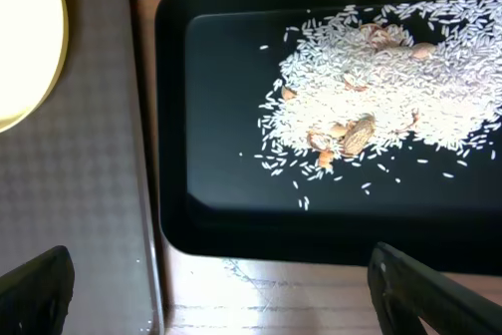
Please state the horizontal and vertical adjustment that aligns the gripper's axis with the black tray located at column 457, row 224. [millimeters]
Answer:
It's 177 mm right and 72 mm down.
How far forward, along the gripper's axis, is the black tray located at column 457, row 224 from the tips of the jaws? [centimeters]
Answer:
Approximately 12.1 cm.
